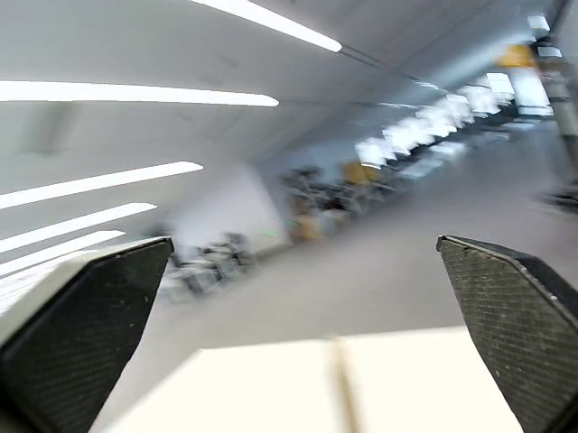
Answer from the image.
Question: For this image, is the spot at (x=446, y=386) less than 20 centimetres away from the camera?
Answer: No

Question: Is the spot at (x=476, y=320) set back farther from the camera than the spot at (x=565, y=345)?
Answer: Yes

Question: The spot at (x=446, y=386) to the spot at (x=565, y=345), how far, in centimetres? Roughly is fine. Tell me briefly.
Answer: Looks like 46 centimetres.

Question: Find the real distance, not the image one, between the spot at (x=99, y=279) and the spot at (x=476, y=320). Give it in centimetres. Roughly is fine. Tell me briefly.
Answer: Roughly 10 centimetres in a straight line.

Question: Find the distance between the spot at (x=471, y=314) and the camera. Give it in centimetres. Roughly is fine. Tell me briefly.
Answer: Approximately 8 centimetres.

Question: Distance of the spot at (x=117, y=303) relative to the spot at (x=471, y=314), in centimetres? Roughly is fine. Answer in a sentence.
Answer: They're about 10 centimetres apart.

